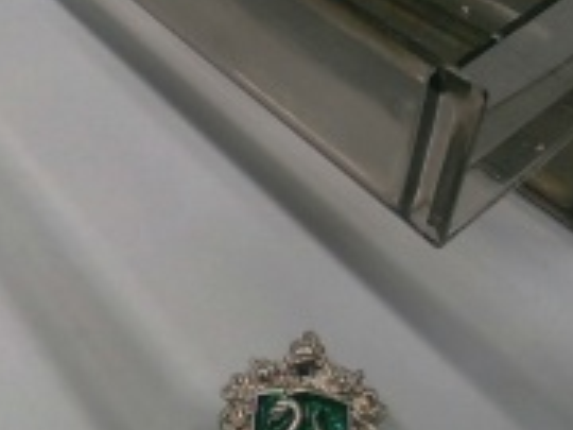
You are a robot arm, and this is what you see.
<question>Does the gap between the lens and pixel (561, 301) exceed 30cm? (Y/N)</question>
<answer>N</answer>
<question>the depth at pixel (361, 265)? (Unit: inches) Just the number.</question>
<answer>7.1</answer>
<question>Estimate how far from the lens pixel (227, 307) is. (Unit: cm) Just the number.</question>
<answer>16.9</answer>
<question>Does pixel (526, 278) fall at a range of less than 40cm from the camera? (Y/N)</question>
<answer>Y</answer>
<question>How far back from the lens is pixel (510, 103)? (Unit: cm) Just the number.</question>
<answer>9.5</answer>
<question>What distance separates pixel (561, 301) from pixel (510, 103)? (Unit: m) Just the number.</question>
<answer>0.096</answer>
